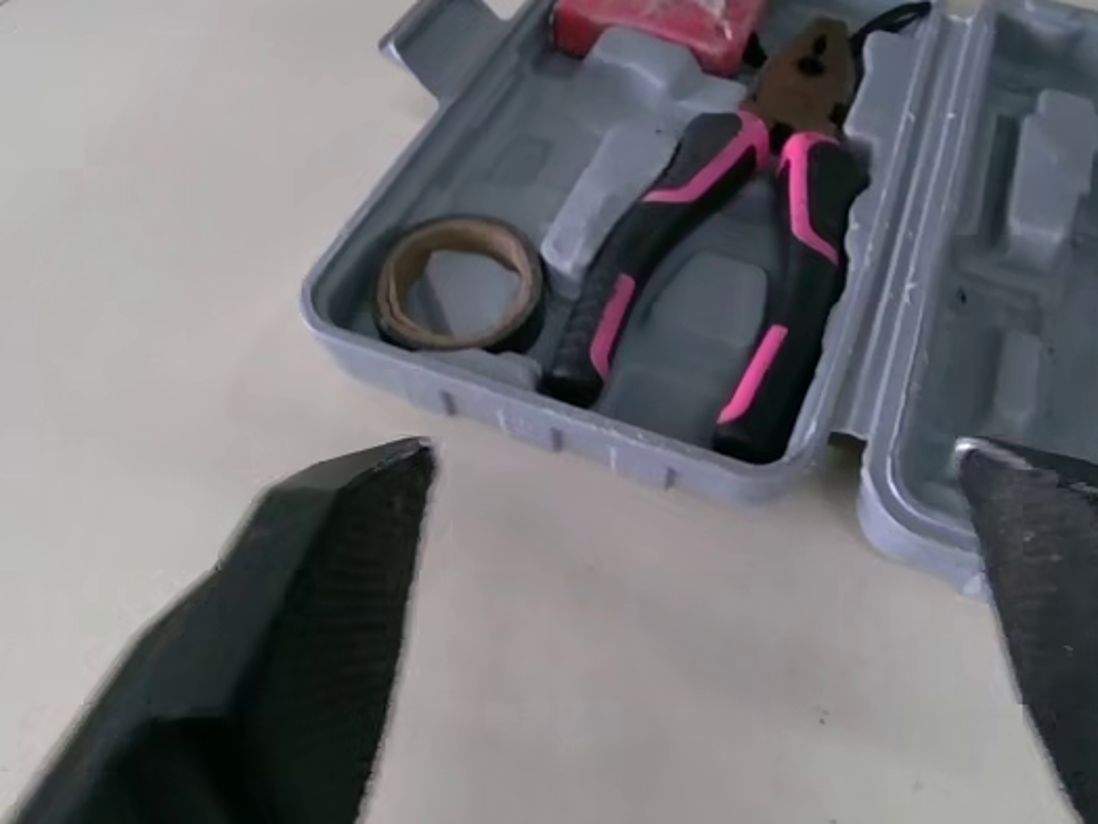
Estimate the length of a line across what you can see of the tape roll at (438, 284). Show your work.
Actual span ≈ 3.9 cm
Edges: (378, 284), (543, 284)
Span in the image = 543 - 378 = 165 px
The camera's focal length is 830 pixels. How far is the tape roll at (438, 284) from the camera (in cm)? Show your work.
Depth = focal length * actual span / span in the image = 830 * 3.9 / 165 = 19.6 cm
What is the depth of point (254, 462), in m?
0.177
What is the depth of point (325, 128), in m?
0.239
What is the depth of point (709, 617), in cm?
16.4
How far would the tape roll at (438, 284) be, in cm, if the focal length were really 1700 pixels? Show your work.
Depth = focal length * actual span / span in the image = 1700 * 3.9 / 165 = 40.2 cm
